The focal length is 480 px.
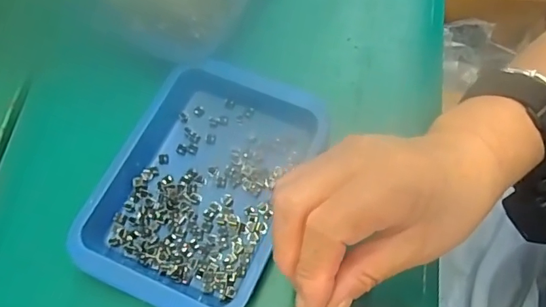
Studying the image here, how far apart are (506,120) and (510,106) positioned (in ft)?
0.035

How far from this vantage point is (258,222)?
0.316 metres

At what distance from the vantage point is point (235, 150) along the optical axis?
0.337 meters

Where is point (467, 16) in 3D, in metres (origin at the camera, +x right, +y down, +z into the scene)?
(0.444, -0.315, 1.054)

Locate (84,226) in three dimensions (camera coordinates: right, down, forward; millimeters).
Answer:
(-114, 44, 316)

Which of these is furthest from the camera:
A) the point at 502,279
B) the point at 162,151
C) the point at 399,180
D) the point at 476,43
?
the point at 476,43

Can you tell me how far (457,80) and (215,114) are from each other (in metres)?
0.851

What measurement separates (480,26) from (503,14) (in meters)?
0.055

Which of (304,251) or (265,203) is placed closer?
(304,251)

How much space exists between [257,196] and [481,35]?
0.947m

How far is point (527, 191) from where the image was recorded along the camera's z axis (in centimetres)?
26.2

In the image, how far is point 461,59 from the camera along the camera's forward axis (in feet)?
3.591

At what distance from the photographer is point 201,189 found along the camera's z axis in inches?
13.02

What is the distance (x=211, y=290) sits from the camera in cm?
30.3

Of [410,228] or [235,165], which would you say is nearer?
[410,228]

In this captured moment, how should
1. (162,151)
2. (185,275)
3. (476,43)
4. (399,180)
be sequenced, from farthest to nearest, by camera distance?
(476,43) → (162,151) → (185,275) → (399,180)

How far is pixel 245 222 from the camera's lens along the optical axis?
31.7cm

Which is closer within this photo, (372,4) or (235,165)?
(235,165)

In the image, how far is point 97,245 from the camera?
32.4cm

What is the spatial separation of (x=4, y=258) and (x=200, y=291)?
0.462 ft

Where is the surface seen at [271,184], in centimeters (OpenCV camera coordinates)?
(0.0, 2.0, 32.5)

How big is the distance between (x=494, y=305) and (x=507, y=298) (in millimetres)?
15

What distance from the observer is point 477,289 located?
0.419 meters
